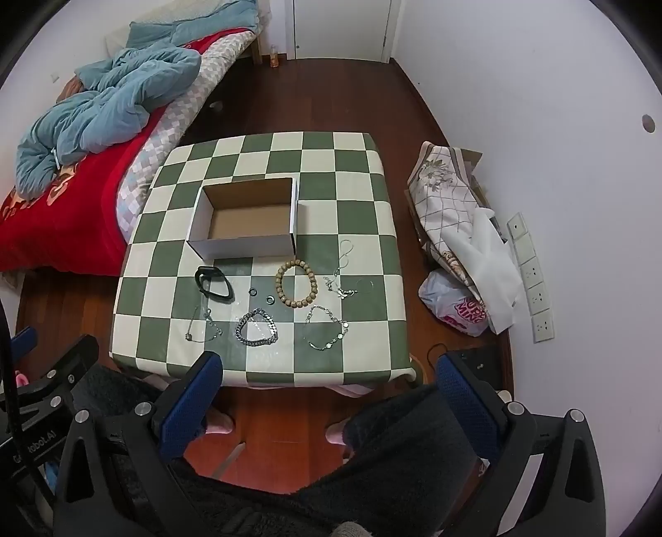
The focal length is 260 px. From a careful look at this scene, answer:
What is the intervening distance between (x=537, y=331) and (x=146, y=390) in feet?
3.548

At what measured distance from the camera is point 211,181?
506 mm

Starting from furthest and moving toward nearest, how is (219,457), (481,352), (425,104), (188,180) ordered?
(425,104)
(481,352)
(219,457)
(188,180)

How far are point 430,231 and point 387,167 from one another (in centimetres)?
54.1

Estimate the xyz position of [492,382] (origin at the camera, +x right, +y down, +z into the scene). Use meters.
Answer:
(0.612, 0.380, 0.759)

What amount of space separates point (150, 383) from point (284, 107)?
1603 millimetres

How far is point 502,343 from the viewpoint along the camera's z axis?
2.610ft

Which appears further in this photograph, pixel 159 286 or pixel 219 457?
pixel 219 457

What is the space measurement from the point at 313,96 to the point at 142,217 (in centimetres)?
146.1

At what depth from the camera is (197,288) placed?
0.416 metres

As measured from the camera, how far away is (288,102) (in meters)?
1.345

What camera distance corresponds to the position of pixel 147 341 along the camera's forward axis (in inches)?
14.69

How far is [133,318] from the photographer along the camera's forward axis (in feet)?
1.266

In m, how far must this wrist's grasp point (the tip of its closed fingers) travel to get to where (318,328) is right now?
0.276

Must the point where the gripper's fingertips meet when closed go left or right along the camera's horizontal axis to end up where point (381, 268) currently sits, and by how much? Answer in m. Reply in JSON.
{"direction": "right", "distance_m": 0.091}

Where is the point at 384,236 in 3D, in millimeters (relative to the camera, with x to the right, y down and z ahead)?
(105, -83, 468)

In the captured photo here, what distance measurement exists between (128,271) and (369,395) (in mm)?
771

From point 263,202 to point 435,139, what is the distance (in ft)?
4.239

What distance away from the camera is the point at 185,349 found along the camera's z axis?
0.375 meters

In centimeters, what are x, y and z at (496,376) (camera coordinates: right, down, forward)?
(63.6, 36.4, 76.8)

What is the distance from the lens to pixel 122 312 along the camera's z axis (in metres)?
0.388

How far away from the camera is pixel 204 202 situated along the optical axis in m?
0.426

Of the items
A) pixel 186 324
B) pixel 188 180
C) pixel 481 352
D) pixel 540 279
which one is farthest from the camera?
pixel 481 352

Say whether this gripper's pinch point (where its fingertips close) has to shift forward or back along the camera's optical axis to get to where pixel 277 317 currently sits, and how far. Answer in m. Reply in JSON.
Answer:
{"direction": "forward", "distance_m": 0.276}

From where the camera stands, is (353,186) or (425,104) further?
(425,104)

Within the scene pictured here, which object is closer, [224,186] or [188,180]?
[224,186]

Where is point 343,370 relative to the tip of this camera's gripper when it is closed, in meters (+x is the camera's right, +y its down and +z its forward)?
(0.020, 0.103, 0.250)
